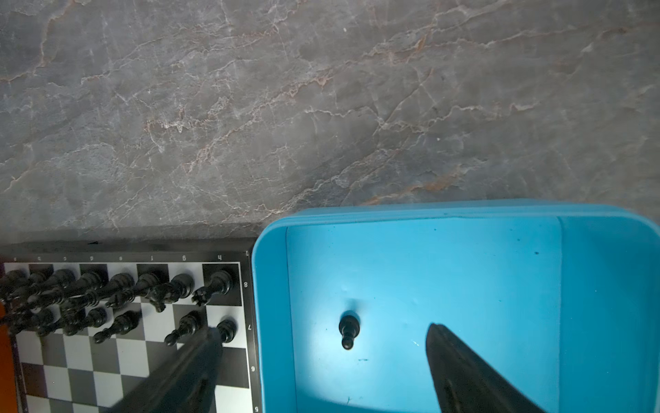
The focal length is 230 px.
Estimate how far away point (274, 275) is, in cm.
15.3
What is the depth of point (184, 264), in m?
0.183
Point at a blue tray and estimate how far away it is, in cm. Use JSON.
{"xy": [272, 322], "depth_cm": 14.4}
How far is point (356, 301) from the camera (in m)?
0.172
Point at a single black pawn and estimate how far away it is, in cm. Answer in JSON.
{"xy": [348, 329], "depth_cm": 16.4}
